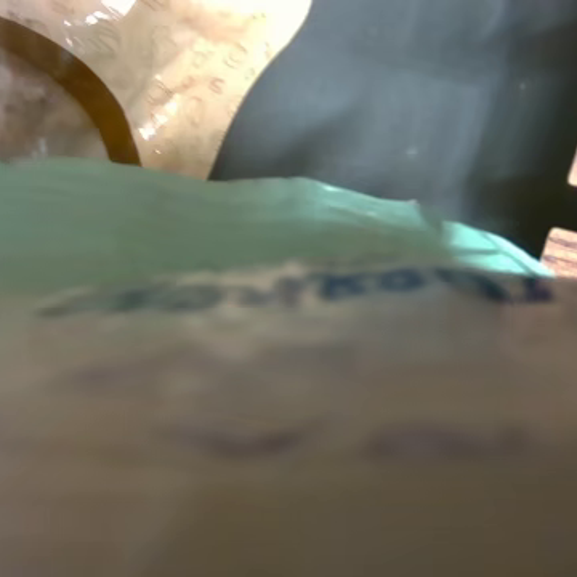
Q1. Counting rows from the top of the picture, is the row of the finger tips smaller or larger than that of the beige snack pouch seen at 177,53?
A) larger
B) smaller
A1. A)

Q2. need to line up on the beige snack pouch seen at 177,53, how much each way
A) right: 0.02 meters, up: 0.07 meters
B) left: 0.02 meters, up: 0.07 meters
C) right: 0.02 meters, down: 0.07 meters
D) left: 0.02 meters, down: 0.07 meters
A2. B)

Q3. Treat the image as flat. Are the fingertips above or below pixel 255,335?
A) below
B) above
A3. A)

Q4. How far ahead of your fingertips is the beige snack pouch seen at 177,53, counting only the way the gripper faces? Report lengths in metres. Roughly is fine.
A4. 0.05 meters

